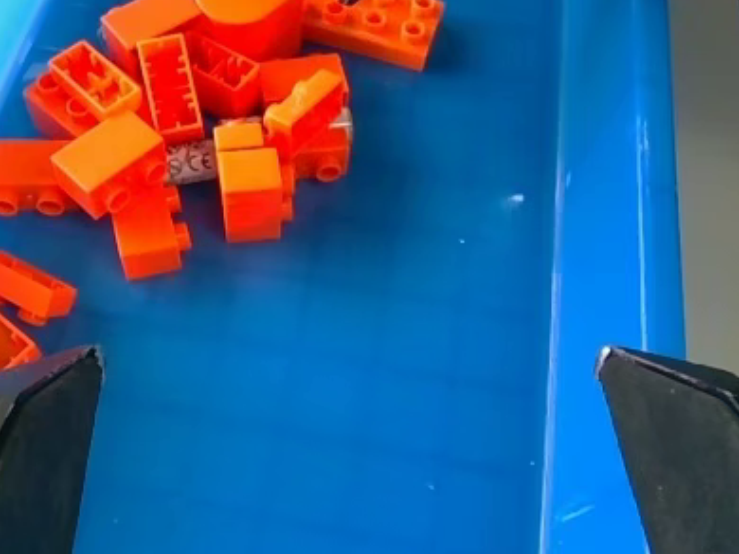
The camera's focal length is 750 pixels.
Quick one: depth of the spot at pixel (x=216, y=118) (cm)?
25 cm

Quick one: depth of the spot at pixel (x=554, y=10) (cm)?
30 cm

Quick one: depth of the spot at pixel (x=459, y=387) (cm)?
22 cm

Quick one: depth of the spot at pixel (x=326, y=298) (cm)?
23 cm

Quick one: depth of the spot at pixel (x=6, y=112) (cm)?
25 cm

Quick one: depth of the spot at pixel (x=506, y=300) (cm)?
24 cm

